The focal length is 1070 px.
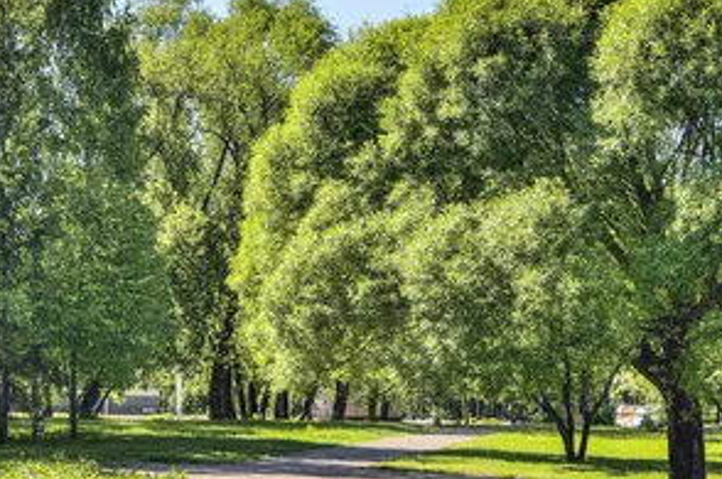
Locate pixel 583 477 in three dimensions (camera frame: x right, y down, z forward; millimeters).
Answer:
(5948, 6340, 28968)

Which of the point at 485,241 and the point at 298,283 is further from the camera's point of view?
the point at 298,283

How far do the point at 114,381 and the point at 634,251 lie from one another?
2221 cm

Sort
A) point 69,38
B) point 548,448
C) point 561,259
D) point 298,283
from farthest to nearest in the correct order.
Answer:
point 548,448, point 69,38, point 298,283, point 561,259

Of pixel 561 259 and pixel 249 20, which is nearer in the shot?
pixel 561 259

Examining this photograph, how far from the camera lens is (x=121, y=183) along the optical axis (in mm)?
36663

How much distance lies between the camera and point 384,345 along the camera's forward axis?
2340 centimetres

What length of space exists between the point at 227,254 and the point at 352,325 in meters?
26.5

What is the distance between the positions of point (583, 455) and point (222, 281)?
2095 cm

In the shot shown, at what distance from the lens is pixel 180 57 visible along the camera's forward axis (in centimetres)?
4685

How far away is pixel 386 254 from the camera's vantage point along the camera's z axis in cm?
2226

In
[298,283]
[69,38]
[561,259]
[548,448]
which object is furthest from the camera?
[548,448]

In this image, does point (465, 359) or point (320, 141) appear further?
point (320, 141)

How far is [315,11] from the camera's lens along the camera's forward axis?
146 feet

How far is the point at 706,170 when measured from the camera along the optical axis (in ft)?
62.2

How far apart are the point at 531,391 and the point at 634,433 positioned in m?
43.0

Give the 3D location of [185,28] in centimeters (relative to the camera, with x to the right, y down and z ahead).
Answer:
(-783, -943, 4743)

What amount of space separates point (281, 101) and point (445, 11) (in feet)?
77.3

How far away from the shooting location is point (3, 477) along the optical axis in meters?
13.3

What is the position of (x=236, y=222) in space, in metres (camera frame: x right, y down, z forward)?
(-5.65, -0.81, 49.05)

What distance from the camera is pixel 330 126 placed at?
2574cm

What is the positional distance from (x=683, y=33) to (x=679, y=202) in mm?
3038

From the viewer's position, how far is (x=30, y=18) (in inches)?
1285
